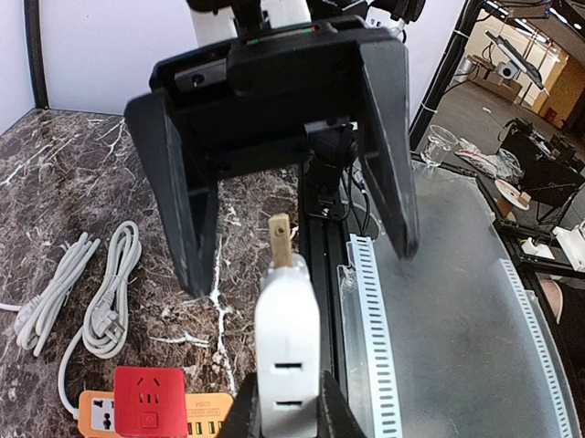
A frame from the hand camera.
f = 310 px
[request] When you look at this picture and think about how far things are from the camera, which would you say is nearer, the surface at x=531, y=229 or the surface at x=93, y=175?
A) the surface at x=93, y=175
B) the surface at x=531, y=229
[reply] A
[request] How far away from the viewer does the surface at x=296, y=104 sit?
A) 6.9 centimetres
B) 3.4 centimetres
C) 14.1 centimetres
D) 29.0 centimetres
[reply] C
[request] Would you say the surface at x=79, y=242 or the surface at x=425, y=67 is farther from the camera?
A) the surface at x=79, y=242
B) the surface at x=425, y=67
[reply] B
